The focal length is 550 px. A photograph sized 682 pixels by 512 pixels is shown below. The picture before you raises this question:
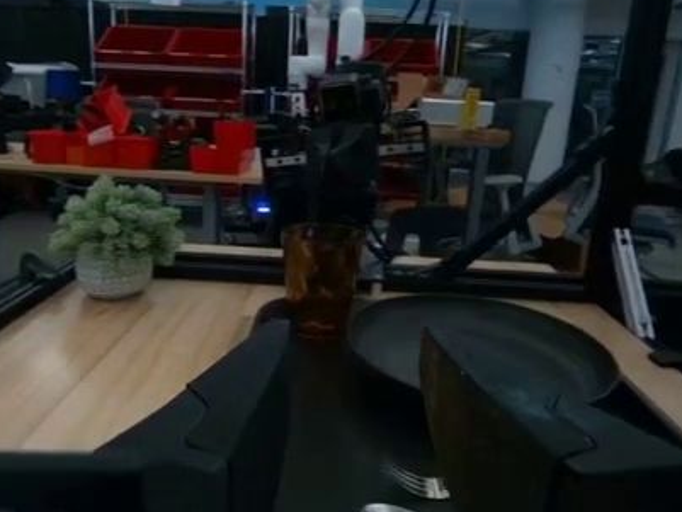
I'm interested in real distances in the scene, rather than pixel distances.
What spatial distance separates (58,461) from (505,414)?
0.055 meters

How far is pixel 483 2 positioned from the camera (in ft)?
15.882

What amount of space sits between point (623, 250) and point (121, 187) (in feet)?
2.162

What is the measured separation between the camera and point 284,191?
61.5 cm

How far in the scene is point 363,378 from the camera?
1.683ft

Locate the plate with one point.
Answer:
(482, 341)

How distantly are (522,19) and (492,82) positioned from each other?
583 mm

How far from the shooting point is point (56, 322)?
60.2 centimetres

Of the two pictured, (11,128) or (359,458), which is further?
(11,128)

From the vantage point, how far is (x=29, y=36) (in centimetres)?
456.5

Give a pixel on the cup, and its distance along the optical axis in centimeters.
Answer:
(323, 278), 59.8 centimeters

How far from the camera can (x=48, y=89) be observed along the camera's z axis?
3.371m

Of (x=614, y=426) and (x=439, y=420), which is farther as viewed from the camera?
(x=439, y=420)

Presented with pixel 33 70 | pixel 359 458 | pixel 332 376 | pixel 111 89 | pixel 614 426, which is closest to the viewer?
pixel 614 426

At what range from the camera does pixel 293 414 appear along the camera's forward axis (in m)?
0.465

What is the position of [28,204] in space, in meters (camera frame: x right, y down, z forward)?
(-2.321, -0.379, 3.962)

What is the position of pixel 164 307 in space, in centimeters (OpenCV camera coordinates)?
(-21.8, 6.3, 67.0)

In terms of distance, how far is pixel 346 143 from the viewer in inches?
22.25

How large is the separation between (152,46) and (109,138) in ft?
5.543
